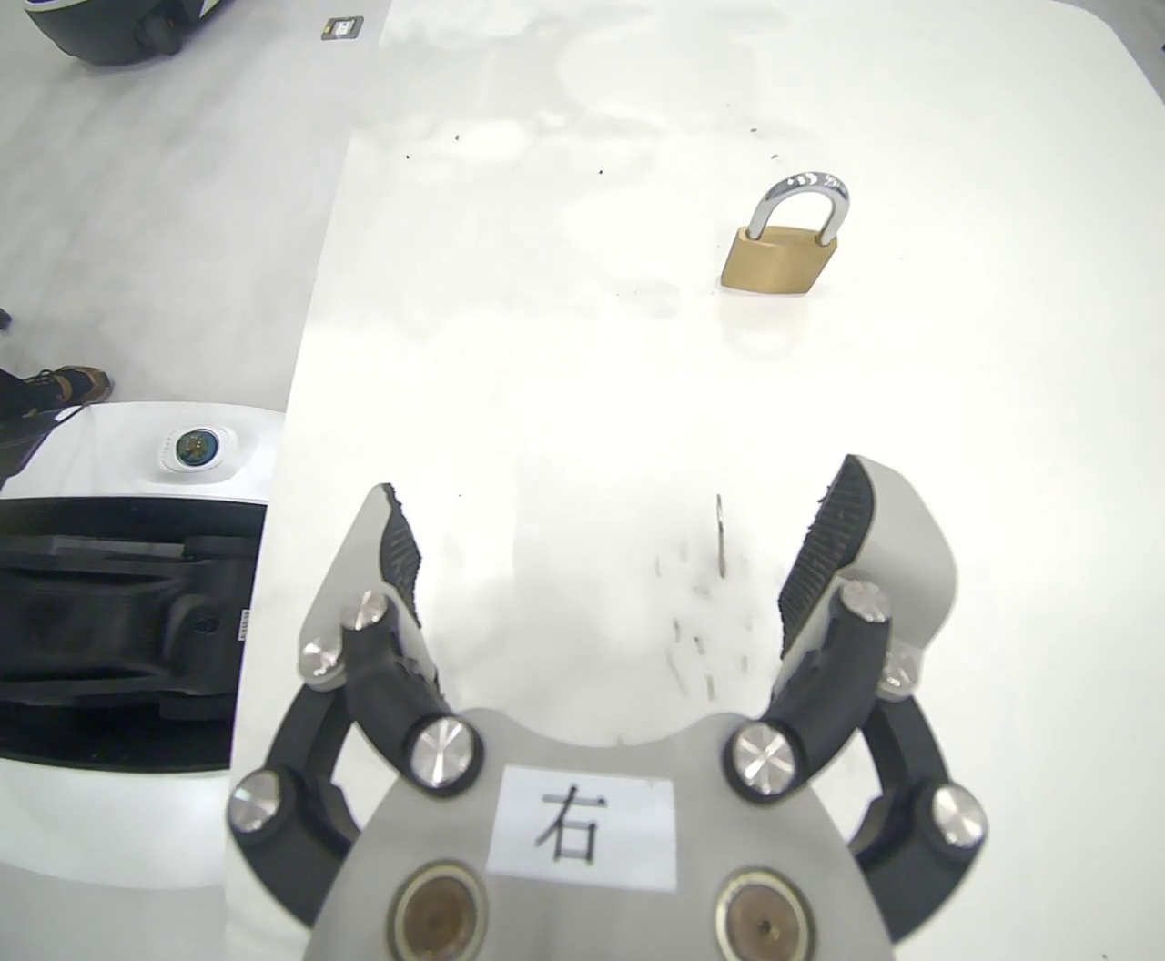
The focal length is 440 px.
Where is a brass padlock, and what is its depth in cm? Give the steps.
Location: (766, 258)
Edge pixels: (767, 292), (810, 172)
Size in pixels = √((810 - 767)² + (292 - 172)²) = 127 px
Real size ≈ 5.7 cm
Depth = focal length · real size / size in pixels = 440 · 5.7 / 127 = 19.7 cm
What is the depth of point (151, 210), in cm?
113.2
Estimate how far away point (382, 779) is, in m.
0.16
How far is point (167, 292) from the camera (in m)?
1.05
